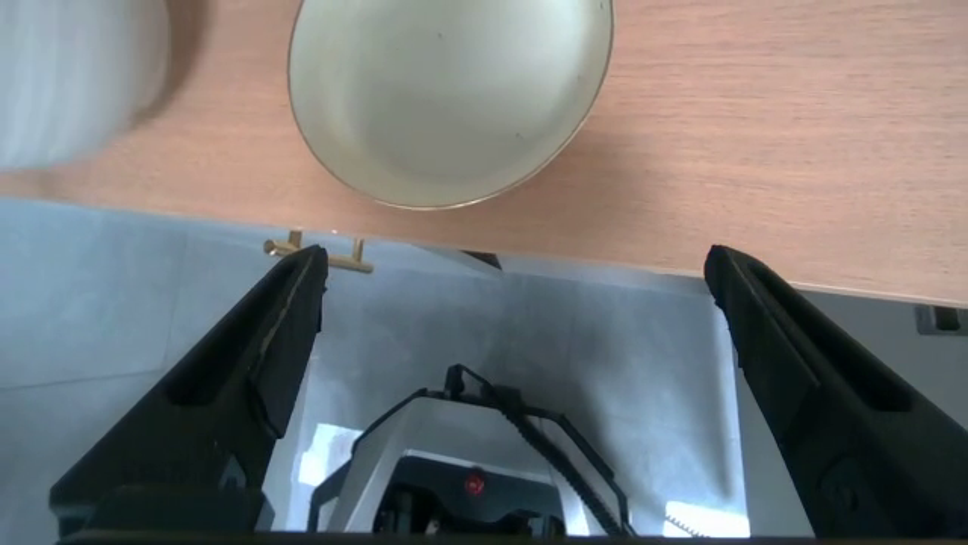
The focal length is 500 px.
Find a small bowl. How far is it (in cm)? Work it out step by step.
Pixel: (451, 91)
Edge pixels: (291, 105), (592, 105)
Apparent size = 592 - 291 = 301 px
Real size ≈ 13.8 cm
Depth = focal length · real size / apparent size = 500 · 13.8 / 301 = 22.9 cm
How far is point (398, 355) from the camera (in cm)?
102.7
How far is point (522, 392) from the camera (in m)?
0.965
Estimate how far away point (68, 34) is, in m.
0.221
